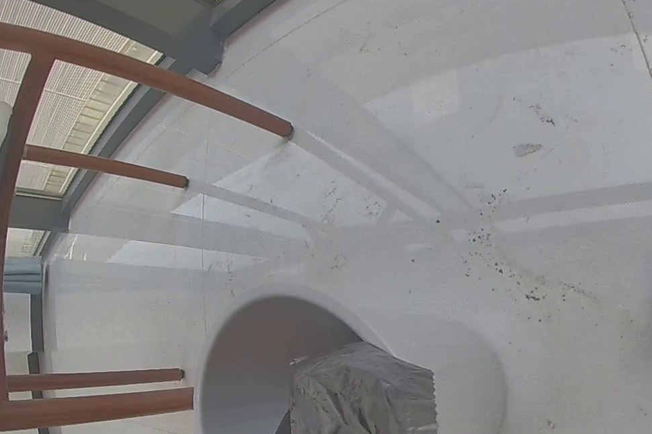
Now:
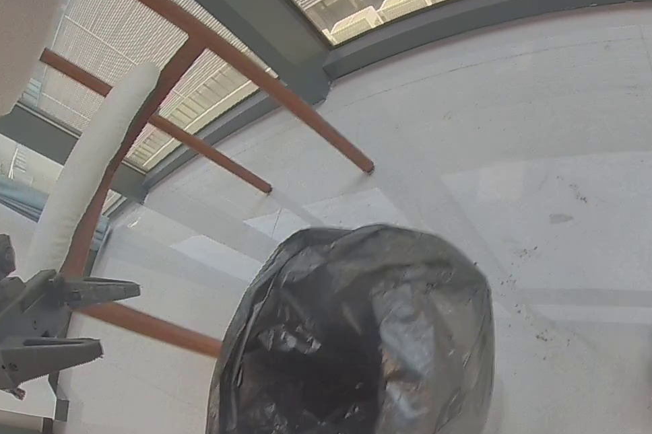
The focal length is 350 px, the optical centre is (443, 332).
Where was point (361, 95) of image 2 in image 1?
[260, 46]
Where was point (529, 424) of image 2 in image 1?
[536, 394]
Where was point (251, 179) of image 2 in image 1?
[162, 178]
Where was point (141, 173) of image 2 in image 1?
[57, 200]
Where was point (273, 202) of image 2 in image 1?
[194, 192]
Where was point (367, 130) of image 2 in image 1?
[276, 86]
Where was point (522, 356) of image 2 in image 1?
[514, 322]
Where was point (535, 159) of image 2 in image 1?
[482, 80]
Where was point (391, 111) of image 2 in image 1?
[298, 57]
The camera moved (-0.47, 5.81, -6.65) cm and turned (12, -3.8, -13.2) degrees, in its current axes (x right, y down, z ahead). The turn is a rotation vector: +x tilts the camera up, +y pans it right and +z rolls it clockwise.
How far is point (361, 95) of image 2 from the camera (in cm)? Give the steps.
Same point in image 1: (260, 46)
Lens distortion: too large to triangulate
Depth ≈ 74.8 cm
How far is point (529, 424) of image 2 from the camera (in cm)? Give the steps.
Same point in image 1: (536, 394)
Lens distortion: small
Without the rotation = (536, 394) rotated by (-12, 3.8, 13.2) degrees = (541, 500)
Disparity in y = 500 − 424 = 76 px
Pixels from centre = 500 − 332 = 168 px
Depth = (focal length × move down − pixels from centre × move ahead) / disparity = (350 × 5.81 − 168 × (-6.65)) / 76 = (2033.5 − (-1117.2)) / 76 = 3150.7 / 76 = 41.5 cm
